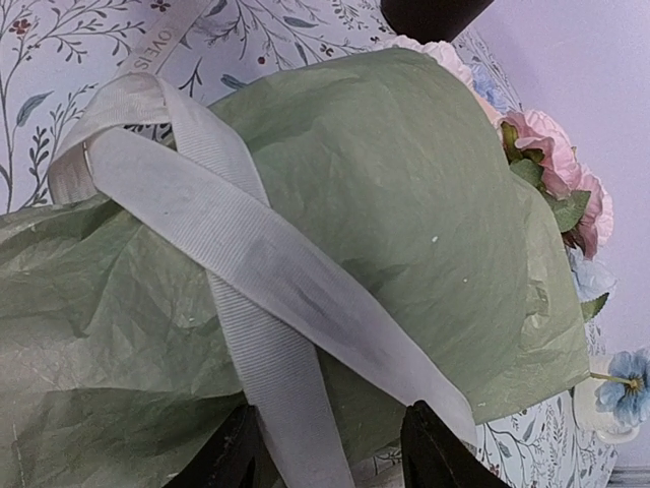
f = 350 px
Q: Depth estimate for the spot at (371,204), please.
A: Looks like 10.9 centimeters.
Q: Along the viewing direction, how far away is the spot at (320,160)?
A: It's roughly 11.0 centimeters from the lens.
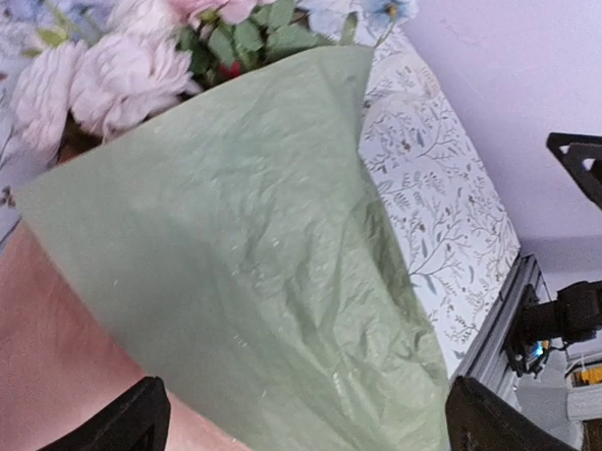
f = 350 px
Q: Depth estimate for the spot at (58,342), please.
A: Looks like 14.7 centimeters.
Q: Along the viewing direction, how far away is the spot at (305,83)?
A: It's roughly 19.2 centimeters from the lens.
